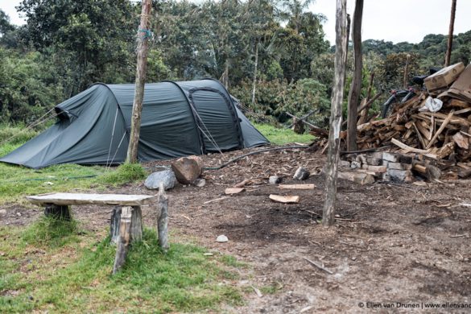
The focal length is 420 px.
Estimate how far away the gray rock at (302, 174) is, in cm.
725.2
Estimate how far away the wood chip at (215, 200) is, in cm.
626.2
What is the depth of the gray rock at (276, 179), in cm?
720.3
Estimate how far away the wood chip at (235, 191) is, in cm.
668.4
